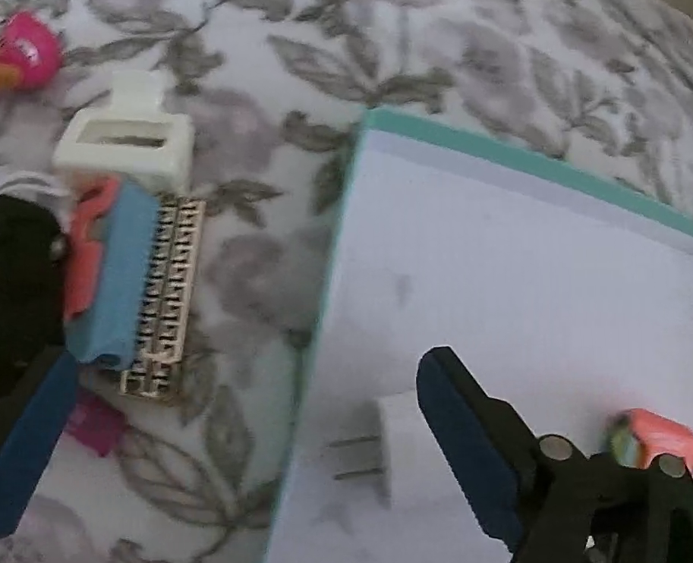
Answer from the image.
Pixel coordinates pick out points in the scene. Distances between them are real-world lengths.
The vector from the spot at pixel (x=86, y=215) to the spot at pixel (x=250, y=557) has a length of 147 mm.
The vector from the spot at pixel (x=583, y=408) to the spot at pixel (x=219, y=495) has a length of 167 mm.
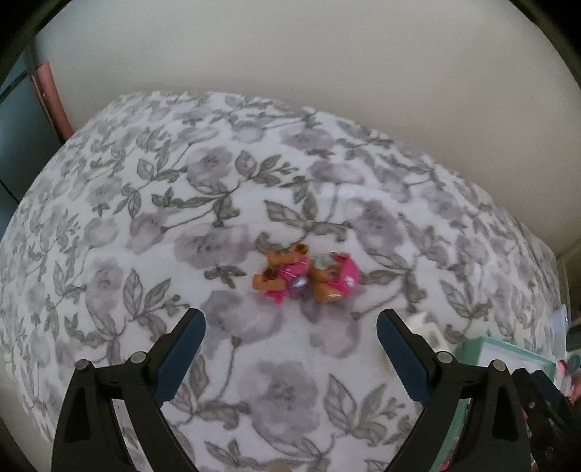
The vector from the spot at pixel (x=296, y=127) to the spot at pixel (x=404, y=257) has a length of 232 mm.
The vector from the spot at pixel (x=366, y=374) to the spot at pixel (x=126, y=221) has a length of 296 mm.
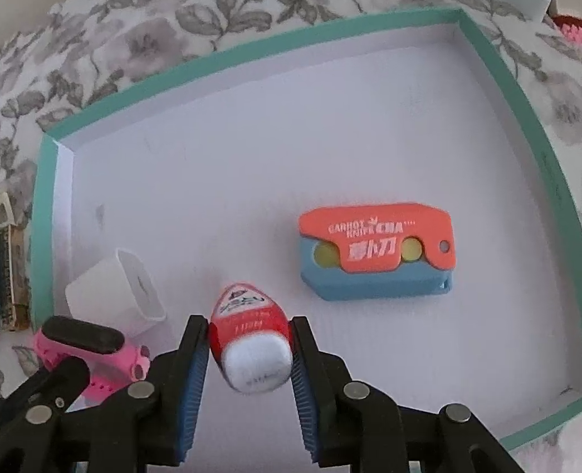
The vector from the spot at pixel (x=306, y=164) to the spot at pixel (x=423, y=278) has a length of 85 mm.
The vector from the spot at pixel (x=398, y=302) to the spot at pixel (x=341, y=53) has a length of 148 mm.
